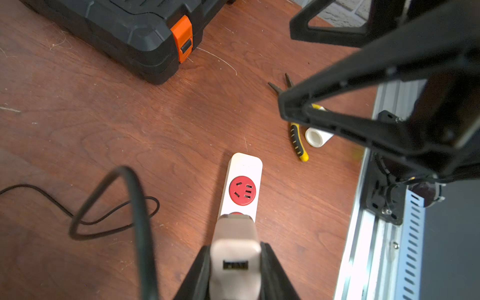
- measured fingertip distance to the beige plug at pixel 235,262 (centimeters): 1.2
